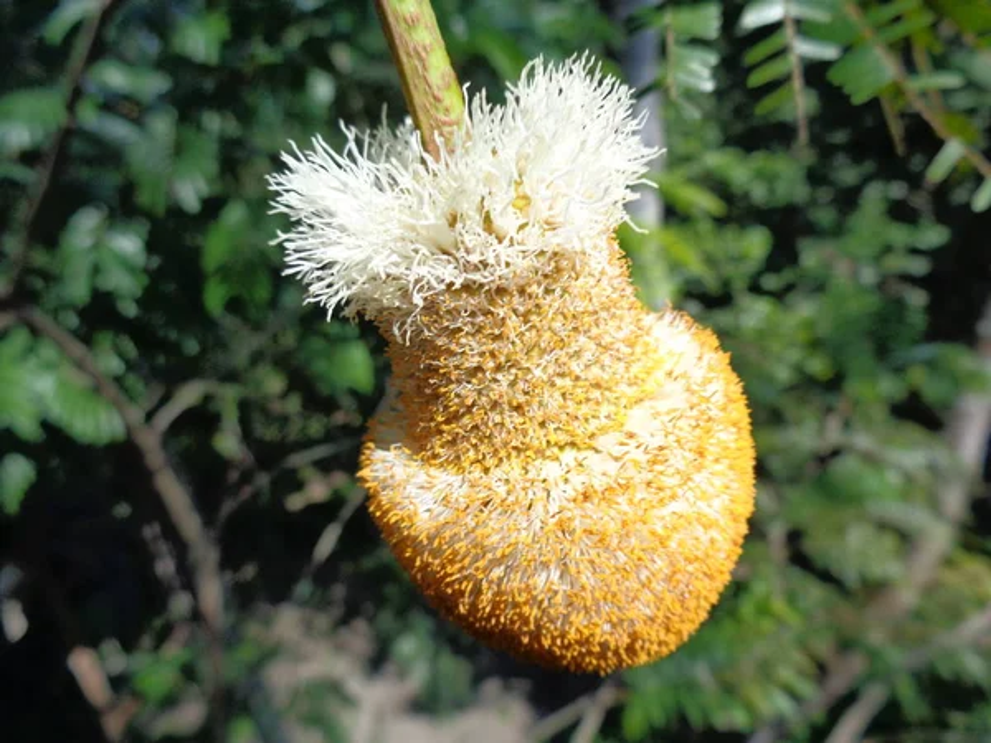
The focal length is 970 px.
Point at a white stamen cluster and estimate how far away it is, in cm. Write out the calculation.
Pixel: (464, 195)
Opposite edges: (286, 258), (640, 126)
Size in pixels = √((640 - 286)² + (258 - 126)²) = 378 px
Physical size ≈ 4.8 cm
Depth = focal length · physical size / size in pixels = 970 · 4.8 / 378 = 12.3 cm
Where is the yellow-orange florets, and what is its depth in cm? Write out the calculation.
Pixel: (529, 377)
Opposite edges: (405, 129), (638, 659)
Size in pixels = √((638 - 405)² + (659 - 129)²) = 579 px
Physical size ≈ 7.7 cm
Depth = focal length · physical size / size in pixels = 970 · 7.7 / 579 = 12.9 cm
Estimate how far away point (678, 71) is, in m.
0.155
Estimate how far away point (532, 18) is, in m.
0.190
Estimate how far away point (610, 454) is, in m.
0.130
